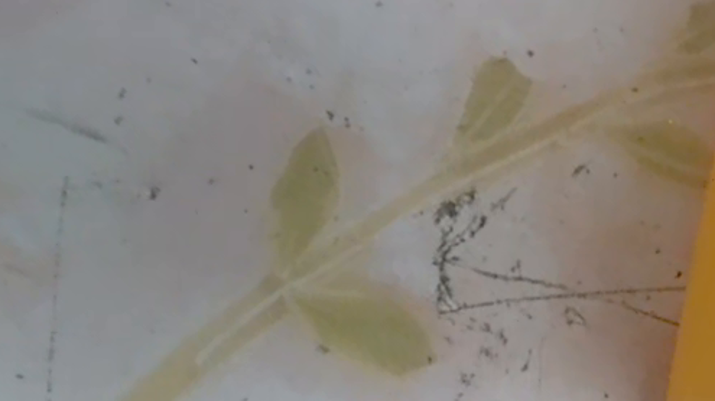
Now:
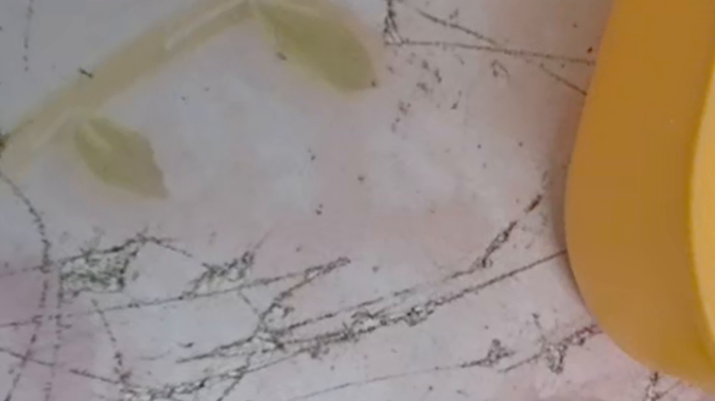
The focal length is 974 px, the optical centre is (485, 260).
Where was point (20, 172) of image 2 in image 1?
out of view
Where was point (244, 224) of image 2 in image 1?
out of view
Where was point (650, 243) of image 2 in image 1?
out of view
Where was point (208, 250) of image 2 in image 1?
out of view
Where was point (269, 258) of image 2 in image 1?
out of view
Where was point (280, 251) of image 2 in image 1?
out of view
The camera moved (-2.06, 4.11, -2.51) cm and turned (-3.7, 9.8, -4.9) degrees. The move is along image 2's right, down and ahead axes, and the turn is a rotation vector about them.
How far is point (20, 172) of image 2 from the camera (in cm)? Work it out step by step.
Match in image 1: out of view, so can't triangulate
Estimated depth ≈ 18.4 cm
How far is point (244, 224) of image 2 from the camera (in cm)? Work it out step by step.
Match in image 1: out of view, so can't triangulate
Estimated depth ≈ 20.5 cm
